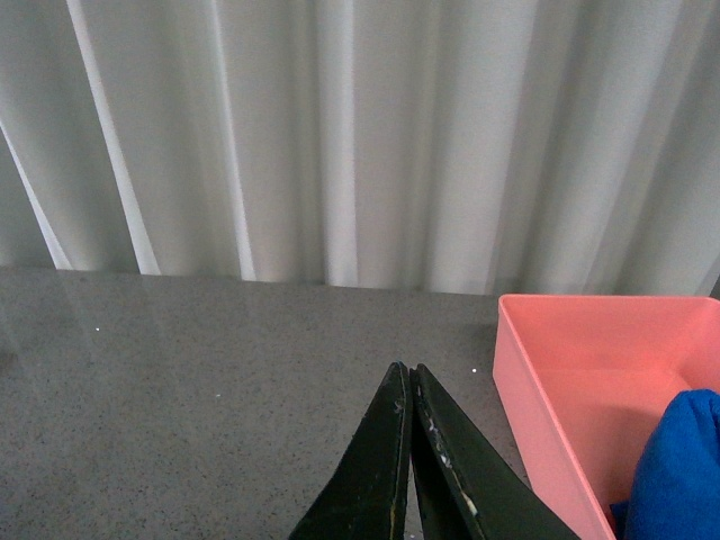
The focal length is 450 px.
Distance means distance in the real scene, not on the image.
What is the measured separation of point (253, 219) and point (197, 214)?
0.356 feet

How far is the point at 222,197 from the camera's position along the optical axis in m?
0.671

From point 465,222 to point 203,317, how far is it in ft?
1.259

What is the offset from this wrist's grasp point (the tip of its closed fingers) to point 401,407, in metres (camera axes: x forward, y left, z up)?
(-0.019, 0.000, -0.002)

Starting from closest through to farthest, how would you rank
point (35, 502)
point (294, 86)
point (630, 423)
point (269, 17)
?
point (35, 502)
point (630, 423)
point (269, 17)
point (294, 86)

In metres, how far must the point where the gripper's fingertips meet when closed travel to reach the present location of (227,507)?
0.352

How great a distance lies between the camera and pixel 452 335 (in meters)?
0.582

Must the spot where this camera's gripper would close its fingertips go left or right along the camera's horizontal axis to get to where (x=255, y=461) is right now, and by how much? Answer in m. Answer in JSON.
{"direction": "left", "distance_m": 0.106}

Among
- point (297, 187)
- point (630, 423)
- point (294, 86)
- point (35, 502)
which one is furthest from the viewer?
point (297, 187)

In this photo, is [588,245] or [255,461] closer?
[255,461]

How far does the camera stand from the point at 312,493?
39.2 centimetres

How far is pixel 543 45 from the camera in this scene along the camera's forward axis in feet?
1.639

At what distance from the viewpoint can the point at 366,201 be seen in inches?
24.07

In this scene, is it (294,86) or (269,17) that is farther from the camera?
(294,86)

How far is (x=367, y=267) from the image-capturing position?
0.671 meters

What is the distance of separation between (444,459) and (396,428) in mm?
10

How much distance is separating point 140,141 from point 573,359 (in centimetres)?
61.5

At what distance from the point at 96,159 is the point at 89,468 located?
1.491 feet

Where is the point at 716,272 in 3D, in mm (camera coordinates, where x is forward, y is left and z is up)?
(603, -484, 4)

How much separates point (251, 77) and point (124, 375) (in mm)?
386

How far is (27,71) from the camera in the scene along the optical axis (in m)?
0.574

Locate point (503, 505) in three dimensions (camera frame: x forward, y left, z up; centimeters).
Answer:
(6.1, -2.0, -3.1)

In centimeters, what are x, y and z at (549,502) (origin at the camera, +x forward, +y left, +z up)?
(34.5, -14.7, -17.6)

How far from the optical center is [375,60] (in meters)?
0.516

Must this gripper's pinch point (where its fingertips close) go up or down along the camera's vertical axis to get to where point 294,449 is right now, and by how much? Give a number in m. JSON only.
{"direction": "down", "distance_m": 0.145}

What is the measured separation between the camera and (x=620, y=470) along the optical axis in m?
0.412

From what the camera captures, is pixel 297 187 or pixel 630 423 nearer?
pixel 630 423
